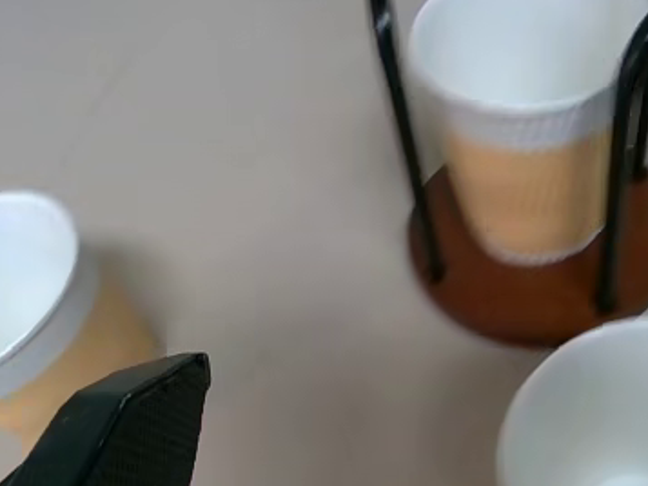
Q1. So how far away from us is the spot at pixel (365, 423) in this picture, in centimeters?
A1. 25.5 centimeters.

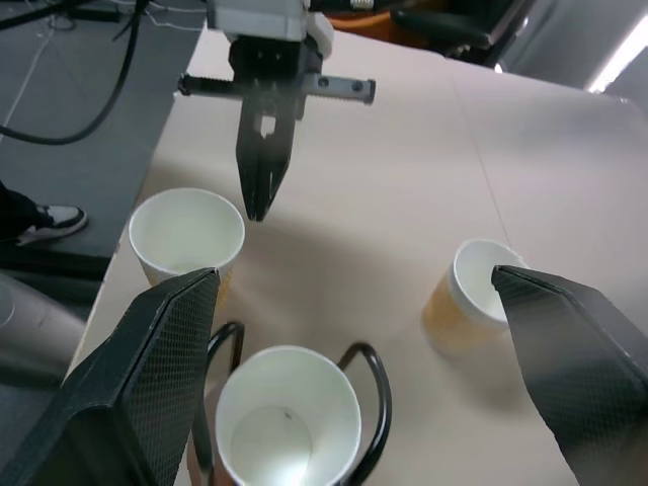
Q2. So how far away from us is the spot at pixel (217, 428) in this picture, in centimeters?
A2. 19.0 centimeters.

